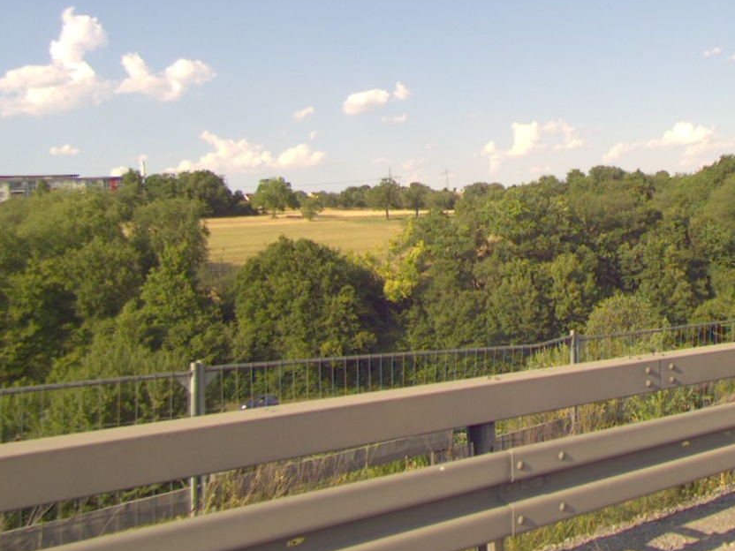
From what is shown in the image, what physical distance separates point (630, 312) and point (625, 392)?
7.14 m

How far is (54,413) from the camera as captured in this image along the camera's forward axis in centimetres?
4511

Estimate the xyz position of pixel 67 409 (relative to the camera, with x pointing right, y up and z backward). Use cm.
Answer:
(-1423, -615, -4488)

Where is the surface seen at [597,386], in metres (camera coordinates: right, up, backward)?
(14.10, -6.51, -52.58)

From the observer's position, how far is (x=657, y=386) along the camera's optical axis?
170ft

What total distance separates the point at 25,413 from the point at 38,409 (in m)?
1.03

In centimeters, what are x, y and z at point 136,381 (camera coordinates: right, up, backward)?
(-1142, -509, -4634)

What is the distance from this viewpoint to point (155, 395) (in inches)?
1767

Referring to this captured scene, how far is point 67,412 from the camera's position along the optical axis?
44.9 metres

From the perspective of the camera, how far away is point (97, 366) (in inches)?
1893

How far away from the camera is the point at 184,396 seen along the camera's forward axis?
1863 inches

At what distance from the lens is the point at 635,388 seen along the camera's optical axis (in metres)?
52.7

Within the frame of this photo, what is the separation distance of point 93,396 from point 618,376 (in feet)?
101

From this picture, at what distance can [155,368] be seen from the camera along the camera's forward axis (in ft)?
150

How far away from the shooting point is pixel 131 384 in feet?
151
